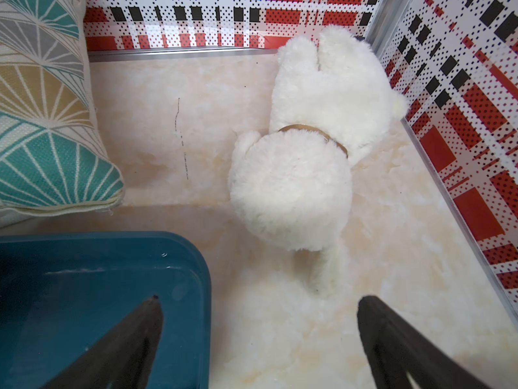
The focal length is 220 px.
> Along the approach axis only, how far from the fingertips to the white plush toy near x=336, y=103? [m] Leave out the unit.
0.173
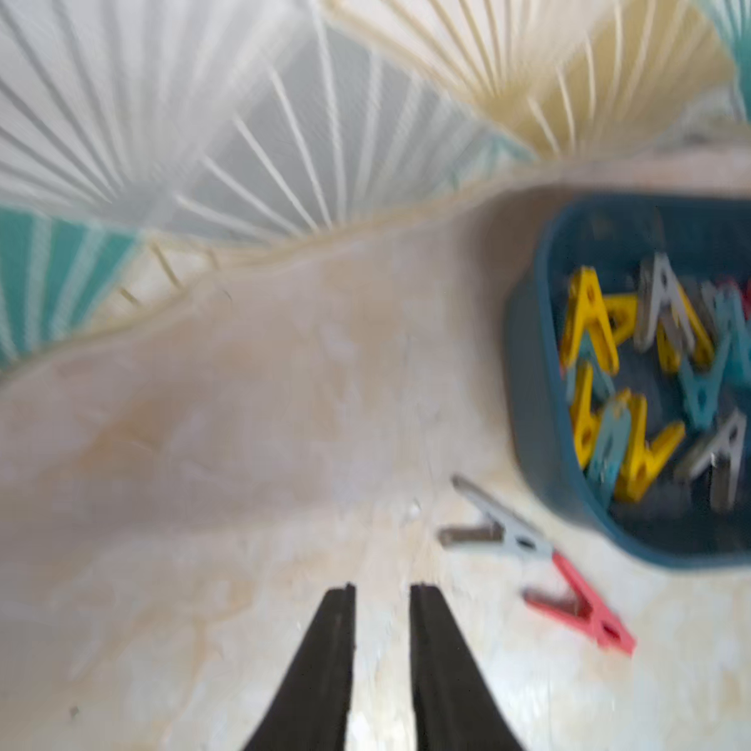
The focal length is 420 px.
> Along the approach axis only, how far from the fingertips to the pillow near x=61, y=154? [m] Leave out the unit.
0.056
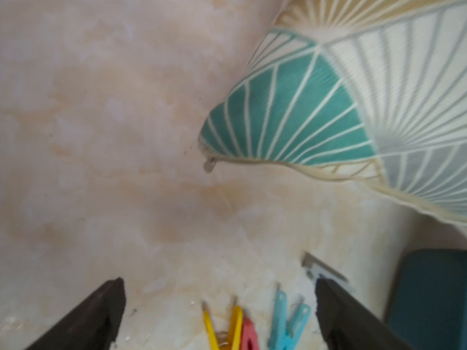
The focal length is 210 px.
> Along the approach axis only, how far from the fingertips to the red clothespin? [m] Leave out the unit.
0.028
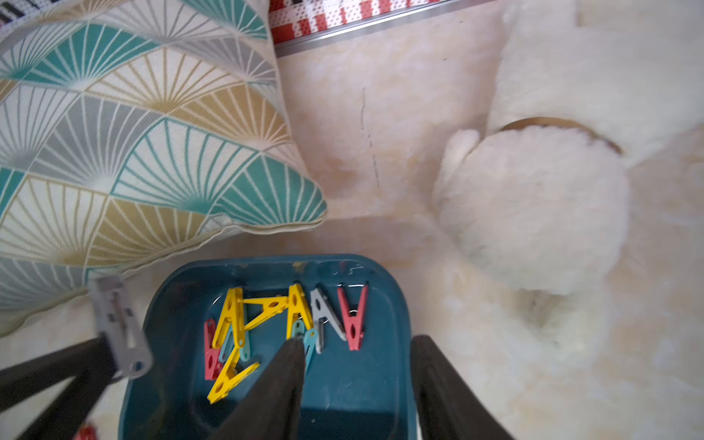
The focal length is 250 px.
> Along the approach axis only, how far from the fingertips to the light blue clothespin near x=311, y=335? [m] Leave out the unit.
0.104
